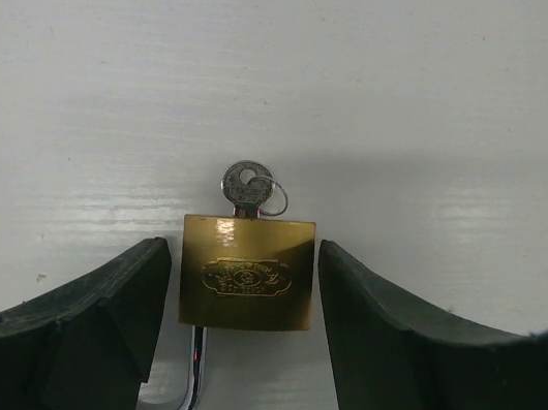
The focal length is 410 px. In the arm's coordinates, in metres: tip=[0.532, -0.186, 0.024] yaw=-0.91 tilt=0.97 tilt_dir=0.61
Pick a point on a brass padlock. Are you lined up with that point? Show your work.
Brass padlock: pixel (247, 275)
Going straight down, the gripper lands at: (242, 245)
Gap right in the image ≈ 0.002 m
Gap up in the image ≈ -0.010 m
Image right, in the arm's axes = (cos(yaw), sin(yaw)) = (cos(-0.91), sin(-0.91)) = (0.614, -0.790)
Image up, in the arm's axes = (-sin(yaw), cos(yaw)) = (0.790, 0.614)
Move = gap right · image right + gap up · image up = 0.002 · (0.614, -0.790) + (-0.010) · (0.790, 0.614) = (-0.007, -0.008) m
Goal = tip + move = (0.532, -0.186) + (-0.007, -0.008) = (0.525, -0.194) m
Length of the move = √((-0.007)² + (-0.008)²) = 0.011 m
Lined up (within 0.02 m)? 0.011 < 0.02, so yes
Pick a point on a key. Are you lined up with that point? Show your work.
Key: pixel (247, 185)
Going straight down, the gripper lands at: (242, 245)
Gap right in the image ≈ 0.002 m
Gap up in the image ≈ 0.022 m
Image right, in the arm's axes = (cos(yaw), sin(yaw)) = (cos(-0.91), sin(-0.91)) = (0.614, -0.790)
Image up, in the arm's axes = (-sin(yaw), cos(yaw)) = (0.790, 0.614)
Move = gap right · image right + gap up · image up = 0.002 · (0.614, -0.790) + 0.022 · (0.790, 0.614) = (0.019, 0.012) m
Goal = tip + move = (0.532, -0.186) + (0.019, 0.012) = (0.551, -0.174) m
Length of the move = √(0.019² + 0.012²) = 0.022 m
Lined up (within 0.02 m)? 0.022 ≥ 0.02, so no
